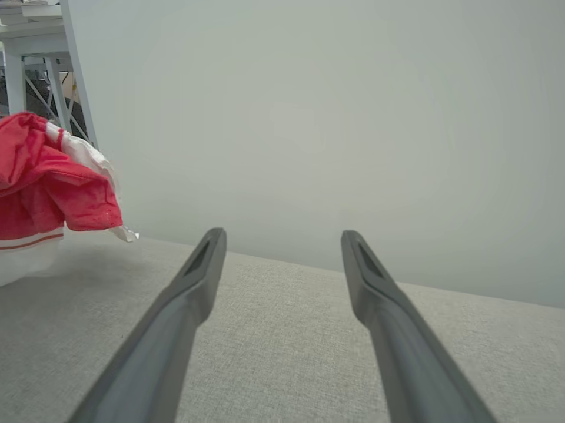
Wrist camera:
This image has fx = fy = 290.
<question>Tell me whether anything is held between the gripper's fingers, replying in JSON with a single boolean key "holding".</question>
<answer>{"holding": false}</answer>
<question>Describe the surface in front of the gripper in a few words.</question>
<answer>A flat, speckled light grey surface</answer>
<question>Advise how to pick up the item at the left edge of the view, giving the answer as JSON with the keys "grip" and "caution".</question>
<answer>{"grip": "pinch a raised fold of the fabric between the fingers", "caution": "lift slowly so the loose material does not snag or slip"}</answer>
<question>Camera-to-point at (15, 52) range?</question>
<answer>I'd estimate 86.9 cm.</answer>
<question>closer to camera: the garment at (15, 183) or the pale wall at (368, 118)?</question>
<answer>The closer one is the garment.</answer>
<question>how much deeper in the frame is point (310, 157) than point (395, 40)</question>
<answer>That's about 11.6 cm.</answer>
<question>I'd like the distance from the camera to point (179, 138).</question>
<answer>The camera is 62.5 cm from point (179, 138).</answer>
